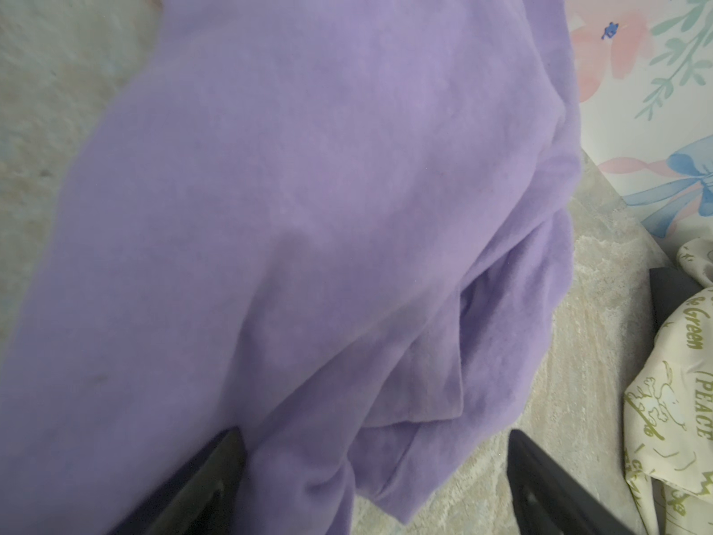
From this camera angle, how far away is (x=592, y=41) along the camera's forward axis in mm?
272

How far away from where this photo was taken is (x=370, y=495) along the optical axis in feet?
0.361

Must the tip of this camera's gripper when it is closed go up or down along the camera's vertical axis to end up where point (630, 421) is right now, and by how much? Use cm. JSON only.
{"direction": "down", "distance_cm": 6.9}

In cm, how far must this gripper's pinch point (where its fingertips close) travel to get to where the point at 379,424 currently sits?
2.2

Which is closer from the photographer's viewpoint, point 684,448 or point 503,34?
point 503,34

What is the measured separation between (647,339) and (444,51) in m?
0.384

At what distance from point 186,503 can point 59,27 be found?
144mm

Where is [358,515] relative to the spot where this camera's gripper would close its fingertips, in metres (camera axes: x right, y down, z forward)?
(-0.003, 0.044, 0.030)

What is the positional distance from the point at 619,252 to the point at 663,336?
9.5cm

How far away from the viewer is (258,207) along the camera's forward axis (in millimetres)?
79

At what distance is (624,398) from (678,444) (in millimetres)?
43

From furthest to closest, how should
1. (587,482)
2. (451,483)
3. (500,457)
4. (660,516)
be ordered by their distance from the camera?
(660,516), (587,482), (500,457), (451,483)

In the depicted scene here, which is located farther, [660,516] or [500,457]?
[660,516]

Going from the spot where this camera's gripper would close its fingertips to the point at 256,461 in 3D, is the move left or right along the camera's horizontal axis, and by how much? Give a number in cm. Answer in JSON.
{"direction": "left", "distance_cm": 3.3}

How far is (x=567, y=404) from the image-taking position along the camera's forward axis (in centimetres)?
21.3

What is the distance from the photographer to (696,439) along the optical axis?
226 mm

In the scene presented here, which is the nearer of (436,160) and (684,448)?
(436,160)

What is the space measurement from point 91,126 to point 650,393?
394 millimetres

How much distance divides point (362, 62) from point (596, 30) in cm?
31.0

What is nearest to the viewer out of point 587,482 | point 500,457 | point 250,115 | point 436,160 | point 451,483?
point 250,115

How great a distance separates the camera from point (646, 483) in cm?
23.2

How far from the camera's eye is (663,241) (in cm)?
43.7

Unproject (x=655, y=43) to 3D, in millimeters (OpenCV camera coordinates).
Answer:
(269, -188, 259)

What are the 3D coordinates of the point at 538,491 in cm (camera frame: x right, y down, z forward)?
(4.6, 5.3, 7.2)

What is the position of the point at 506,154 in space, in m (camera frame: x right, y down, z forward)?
(0.054, -0.038, 0.105)

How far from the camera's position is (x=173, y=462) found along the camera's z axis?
0.075m

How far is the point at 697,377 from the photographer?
24.2cm
